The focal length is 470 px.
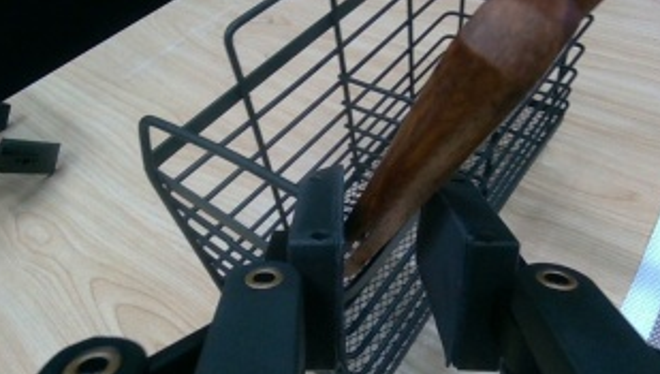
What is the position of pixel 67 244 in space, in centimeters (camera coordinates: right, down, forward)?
(-17.1, 3.8, 30.3)

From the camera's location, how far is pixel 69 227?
12.30 inches

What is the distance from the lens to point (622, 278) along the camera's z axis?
23.2 cm

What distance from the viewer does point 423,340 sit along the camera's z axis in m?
0.227

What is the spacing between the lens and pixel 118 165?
0.347 m

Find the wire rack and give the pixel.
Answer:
[238, 157]

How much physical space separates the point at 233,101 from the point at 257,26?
31.0 centimetres

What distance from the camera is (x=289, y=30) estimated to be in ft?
1.446

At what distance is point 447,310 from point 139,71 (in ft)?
1.381

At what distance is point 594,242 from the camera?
0.812ft

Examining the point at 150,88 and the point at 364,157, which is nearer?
the point at 364,157

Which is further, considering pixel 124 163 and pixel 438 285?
pixel 124 163

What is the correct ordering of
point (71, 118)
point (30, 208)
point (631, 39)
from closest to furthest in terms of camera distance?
point (30, 208) < point (631, 39) < point (71, 118)

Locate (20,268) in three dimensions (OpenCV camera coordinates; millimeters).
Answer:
(-196, 52, 296)

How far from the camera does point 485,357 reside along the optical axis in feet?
0.262

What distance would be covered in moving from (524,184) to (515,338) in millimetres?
228

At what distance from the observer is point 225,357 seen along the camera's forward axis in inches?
2.19

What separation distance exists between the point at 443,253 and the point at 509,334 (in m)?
0.018
